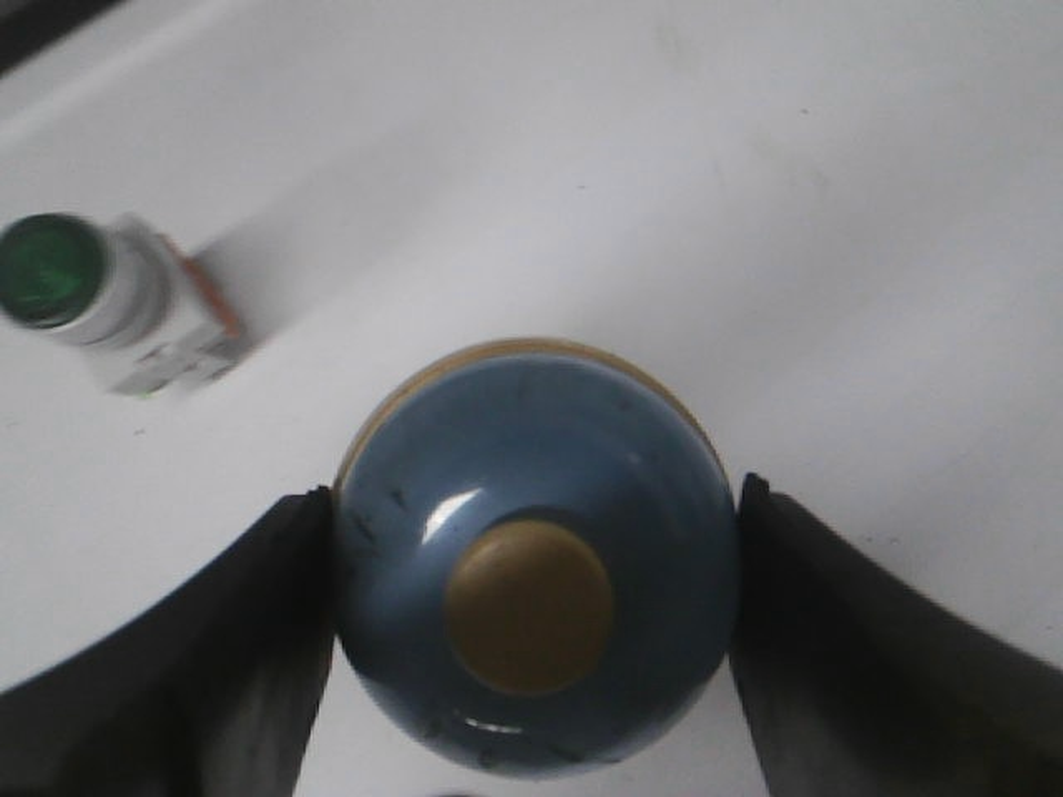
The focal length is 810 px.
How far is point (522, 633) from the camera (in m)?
0.09
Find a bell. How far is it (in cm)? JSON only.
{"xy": [535, 557], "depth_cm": 8.8}
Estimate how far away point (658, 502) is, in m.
0.10
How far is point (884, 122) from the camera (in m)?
0.26
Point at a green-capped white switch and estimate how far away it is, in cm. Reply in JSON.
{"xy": [100, 299], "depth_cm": 17.7}
